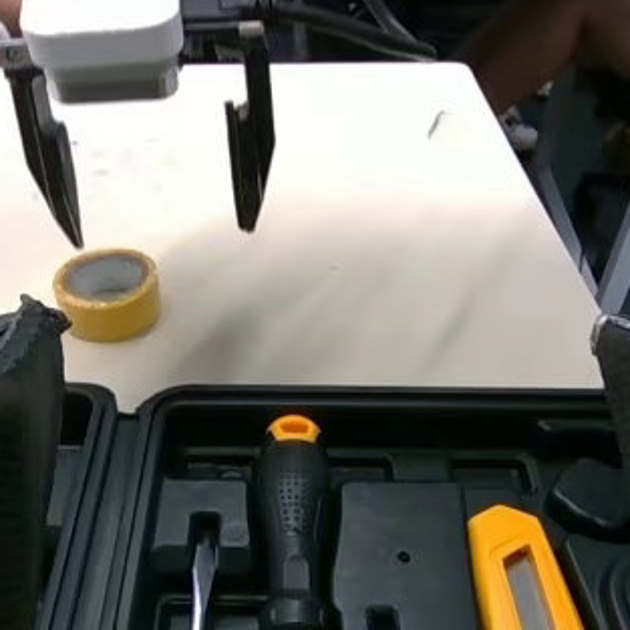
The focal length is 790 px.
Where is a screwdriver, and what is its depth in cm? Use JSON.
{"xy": [290, 476], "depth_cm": 26.0}
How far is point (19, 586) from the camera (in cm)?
7.5
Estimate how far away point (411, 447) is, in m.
0.291
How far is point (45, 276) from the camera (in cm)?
42.0
